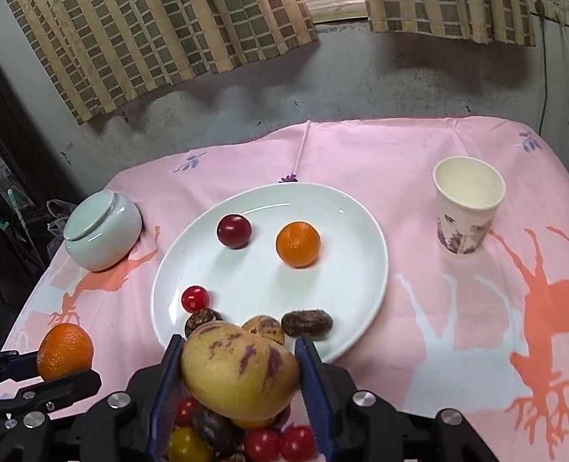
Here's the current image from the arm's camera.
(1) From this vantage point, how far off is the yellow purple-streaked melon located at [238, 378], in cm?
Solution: 9.0 cm.
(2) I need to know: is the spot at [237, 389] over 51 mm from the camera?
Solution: Yes.
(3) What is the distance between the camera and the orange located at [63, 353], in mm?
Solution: 131 mm.
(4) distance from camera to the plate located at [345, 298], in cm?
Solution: 28.1 cm.
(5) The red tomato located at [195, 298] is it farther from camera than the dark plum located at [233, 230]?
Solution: No.
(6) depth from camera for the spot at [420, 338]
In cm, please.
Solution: 23.6 cm.
